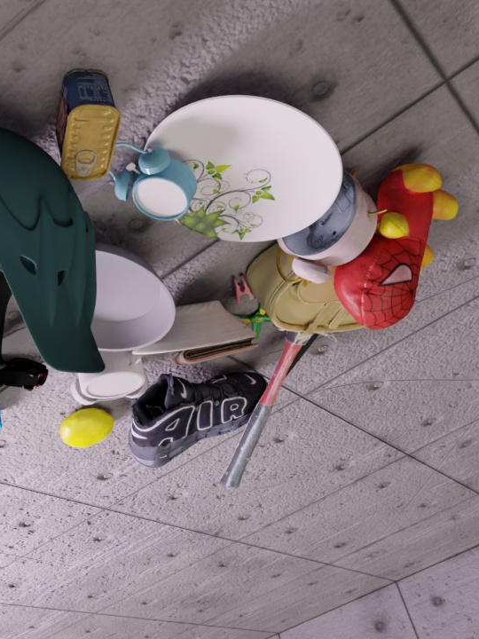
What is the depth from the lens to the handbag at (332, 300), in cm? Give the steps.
Edge pixels: (246, 280), (421, 269)
True size across the line of sight ≈ 24.8 cm
Size in the image = √((421 − 246)² + (280 − 269)²) = 175 px
Focal length ≈ 810 px
Distance from the camera = focal length × true size ÷ size in the image = 810 × 24.8 ÷ 175 = 114.8 cm
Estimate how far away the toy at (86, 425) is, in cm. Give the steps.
Edge pixels: (59, 428), (112, 428)
True size across the line of sight ≈ 8.9 cm
Size in the image = 112 − 59 = 53 px
Distance from the camera = focal length × true size ÷ size in the image = 810 × 8.9 ÷ 53 = 136.0 cm
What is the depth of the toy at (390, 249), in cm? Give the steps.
Edge pixels: (436, 169), (356, 321)
True size across the line of sight ≈ 22.2 cm
Size in the image = √((436 − 356)² + (321 − 169)²) = 172 px
Distance from the camera = focal length × true size ÷ size in the image = 810 × 22.2 ÷ 172 = 104.5 cm
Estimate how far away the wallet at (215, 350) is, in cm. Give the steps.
Edge pixels: (174, 360), (256, 345)
True size across the line of sight ≈ 12.8 cm
Size in the image = √((256 − 174)² + (360 − 345)²) = 83 px
Distance from the camera = focal length × true size ÷ size in the image = 810 × 12.8 ÷ 83 = 124.9 cm
